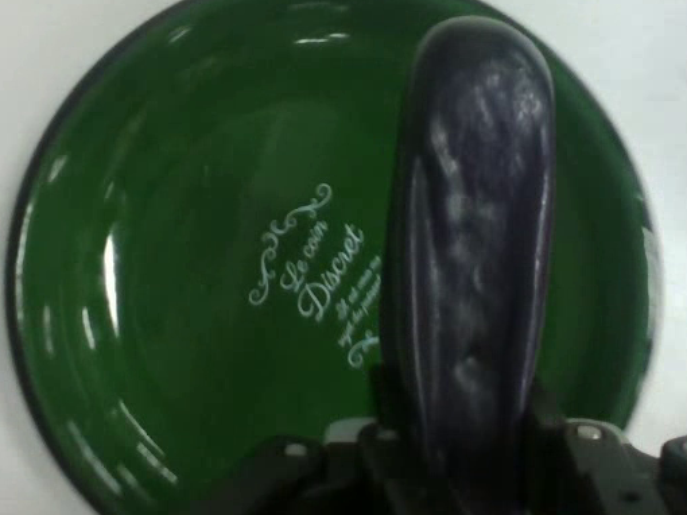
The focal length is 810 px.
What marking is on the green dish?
It has white decorative lettering reading "Le coin Discret" with curly flourishes.
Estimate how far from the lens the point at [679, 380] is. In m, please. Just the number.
0.315
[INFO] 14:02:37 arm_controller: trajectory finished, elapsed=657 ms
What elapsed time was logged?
657 ms
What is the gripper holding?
A dark purple eggplant
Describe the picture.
A robot gripper holds a dark purple eggplant over a round green dish with white lettering, on a white surface.
